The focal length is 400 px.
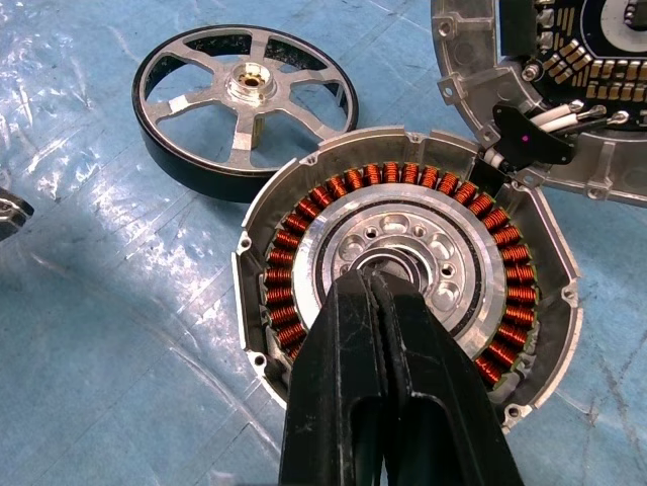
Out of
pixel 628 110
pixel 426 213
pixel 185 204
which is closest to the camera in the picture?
pixel 628 110

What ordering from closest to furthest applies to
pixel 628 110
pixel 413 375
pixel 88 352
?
pixel 413 375, pixel 628 110, pixel 88 352

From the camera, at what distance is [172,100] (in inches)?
5.56

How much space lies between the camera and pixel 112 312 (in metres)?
0.150

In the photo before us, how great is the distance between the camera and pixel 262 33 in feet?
0.552

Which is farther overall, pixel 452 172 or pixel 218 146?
pixel 218 146

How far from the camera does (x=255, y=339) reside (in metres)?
0.109

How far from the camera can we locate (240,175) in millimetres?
132

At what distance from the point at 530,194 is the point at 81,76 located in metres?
0.218

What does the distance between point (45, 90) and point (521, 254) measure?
233 millimetres

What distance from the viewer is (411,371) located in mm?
62

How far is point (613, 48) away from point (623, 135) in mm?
21

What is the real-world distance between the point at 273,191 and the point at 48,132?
13.9cm

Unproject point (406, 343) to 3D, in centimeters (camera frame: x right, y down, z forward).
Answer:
(1.5, 1.7, 6.7)

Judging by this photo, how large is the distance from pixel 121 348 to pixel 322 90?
0.137m

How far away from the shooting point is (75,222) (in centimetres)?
16.8

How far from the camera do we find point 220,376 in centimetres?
13.7

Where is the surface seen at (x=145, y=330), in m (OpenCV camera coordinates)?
(-0.064, 0.032, 0.146)

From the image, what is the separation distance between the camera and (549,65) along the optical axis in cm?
9.7

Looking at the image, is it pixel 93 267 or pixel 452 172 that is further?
pixel 93 267

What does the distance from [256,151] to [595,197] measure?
0.404 ft

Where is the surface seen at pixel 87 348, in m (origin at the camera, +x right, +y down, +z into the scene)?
(-0.085, 0.038, 0.145)

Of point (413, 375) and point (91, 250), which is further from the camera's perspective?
point (91, 250)
